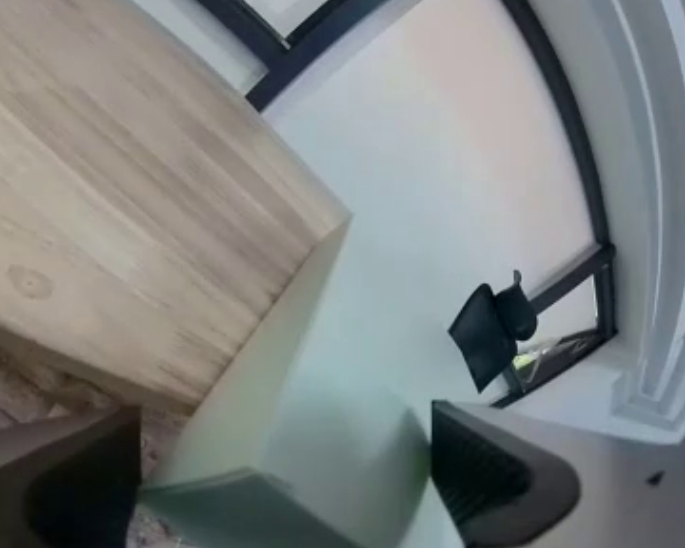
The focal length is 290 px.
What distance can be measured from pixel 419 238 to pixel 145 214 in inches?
46.39

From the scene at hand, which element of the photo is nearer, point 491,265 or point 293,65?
point 293,65

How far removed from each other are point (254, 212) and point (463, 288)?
1336mm

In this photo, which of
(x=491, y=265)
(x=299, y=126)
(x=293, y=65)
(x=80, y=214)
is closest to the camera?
(x=80, y=214)

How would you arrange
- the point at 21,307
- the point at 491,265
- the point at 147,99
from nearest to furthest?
the point at 21,307 → the point at 147,99 → the point at 491,265

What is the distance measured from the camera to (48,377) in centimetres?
43.2

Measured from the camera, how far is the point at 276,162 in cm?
41.1

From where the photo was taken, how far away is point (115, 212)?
100mm

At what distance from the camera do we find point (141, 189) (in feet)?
0.406

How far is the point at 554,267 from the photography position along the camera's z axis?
140.4cm

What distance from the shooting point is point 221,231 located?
168 mm

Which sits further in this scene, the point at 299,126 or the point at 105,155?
the point at 299,126

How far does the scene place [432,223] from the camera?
3.876 ft

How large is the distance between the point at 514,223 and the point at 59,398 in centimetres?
170.0

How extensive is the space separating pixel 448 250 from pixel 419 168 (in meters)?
0.393

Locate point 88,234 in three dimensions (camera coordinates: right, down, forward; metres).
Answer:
(-0.096, -0.015, 0.083)

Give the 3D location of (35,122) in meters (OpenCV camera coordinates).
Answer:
(-0.139, -0.072, 0.077)

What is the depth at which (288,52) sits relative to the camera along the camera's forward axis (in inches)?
29.20

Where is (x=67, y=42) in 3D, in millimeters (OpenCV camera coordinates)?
(-206, -187, 123)

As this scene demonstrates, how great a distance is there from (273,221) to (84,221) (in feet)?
0.567

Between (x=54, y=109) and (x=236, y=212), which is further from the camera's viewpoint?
(x=236, y=212)

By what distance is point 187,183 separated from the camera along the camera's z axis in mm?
166

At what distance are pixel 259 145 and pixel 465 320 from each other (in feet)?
2.809
